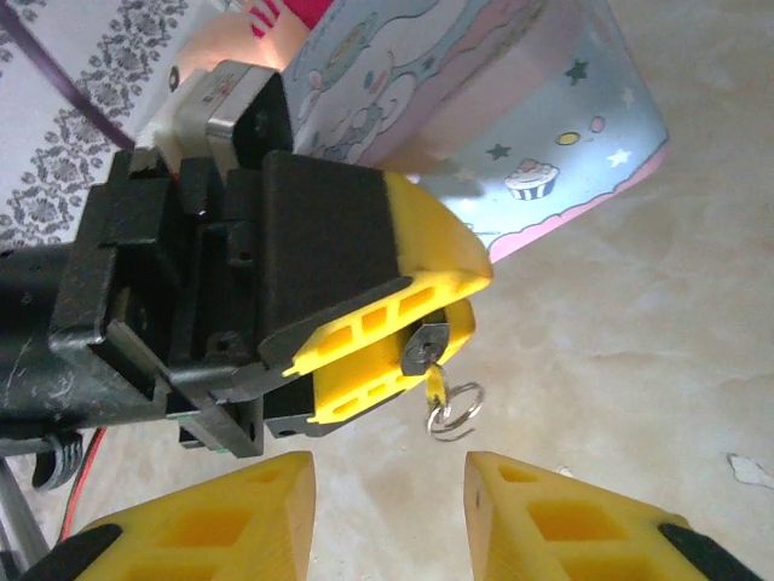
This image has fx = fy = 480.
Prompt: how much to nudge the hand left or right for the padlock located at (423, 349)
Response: 1.0 cm to the right.

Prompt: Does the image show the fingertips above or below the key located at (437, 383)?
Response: Below.

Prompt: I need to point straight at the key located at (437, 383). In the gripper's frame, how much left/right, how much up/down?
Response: 1.6 cm to the right, 2.2 cm down.

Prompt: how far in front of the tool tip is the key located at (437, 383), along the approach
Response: 6.1 cm.

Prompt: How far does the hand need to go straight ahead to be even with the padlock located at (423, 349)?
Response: 5.2 cm.

